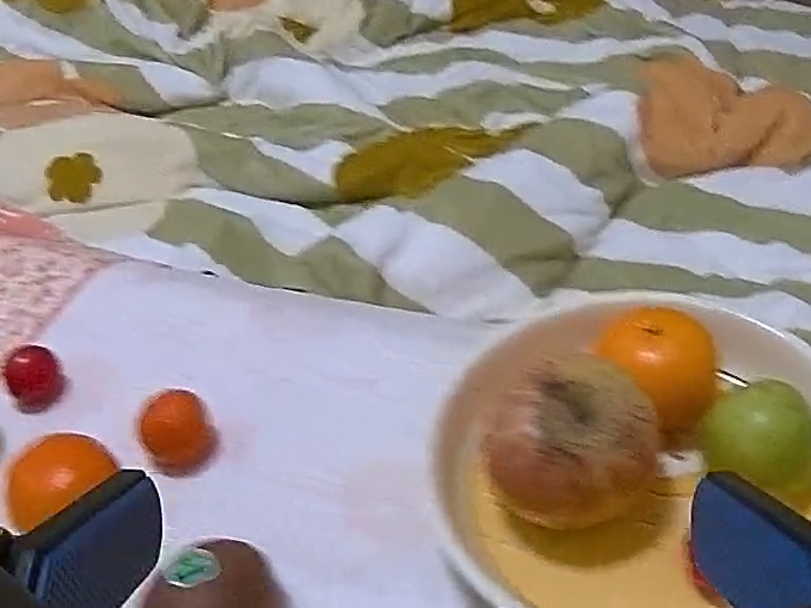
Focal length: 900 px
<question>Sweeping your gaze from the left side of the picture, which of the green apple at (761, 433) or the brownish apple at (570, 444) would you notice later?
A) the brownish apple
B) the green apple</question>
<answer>B</answer>
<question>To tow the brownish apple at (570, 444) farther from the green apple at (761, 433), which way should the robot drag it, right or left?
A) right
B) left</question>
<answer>B</answer>
